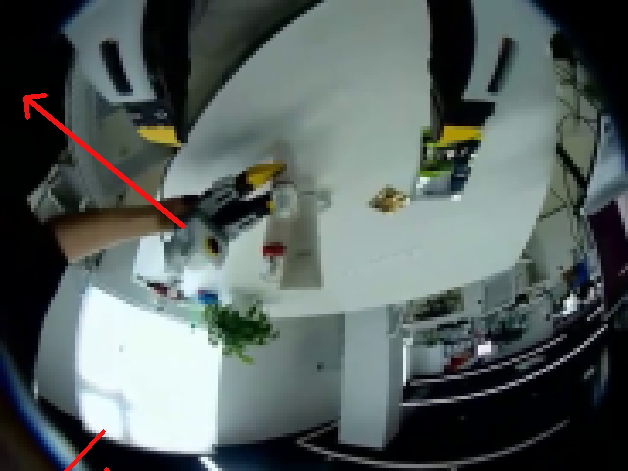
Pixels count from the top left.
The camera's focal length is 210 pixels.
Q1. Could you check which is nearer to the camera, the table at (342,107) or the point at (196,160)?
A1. the table at (342,107)

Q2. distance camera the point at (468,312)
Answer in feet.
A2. 5.7 ft

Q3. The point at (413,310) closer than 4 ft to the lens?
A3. no

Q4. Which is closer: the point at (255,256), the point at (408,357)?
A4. the point at (255,256)

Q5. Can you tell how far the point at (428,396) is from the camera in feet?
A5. 11.9 ft

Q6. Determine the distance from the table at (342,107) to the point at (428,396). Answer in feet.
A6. 21.1 ft

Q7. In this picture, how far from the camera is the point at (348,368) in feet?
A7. 8.6 ft

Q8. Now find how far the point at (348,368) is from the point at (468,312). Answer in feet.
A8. 6.1 ft

